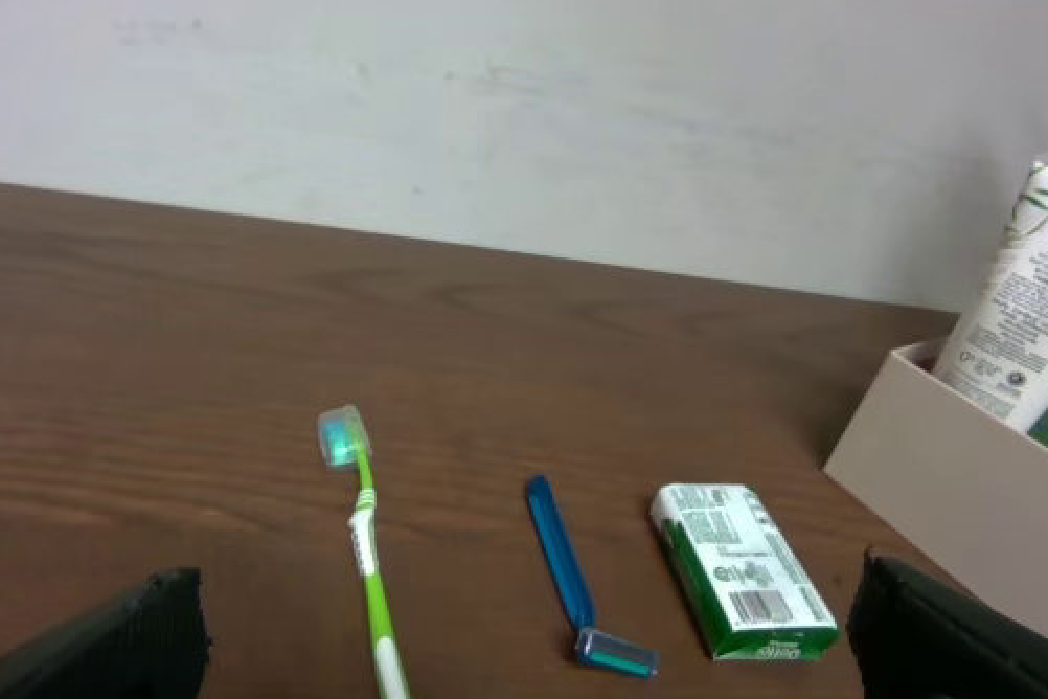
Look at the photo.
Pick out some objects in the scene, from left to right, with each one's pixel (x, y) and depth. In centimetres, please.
- blue razor: [595, 649]; 27.3 cm
- green and white box: [747, 593]; 29.4 cm

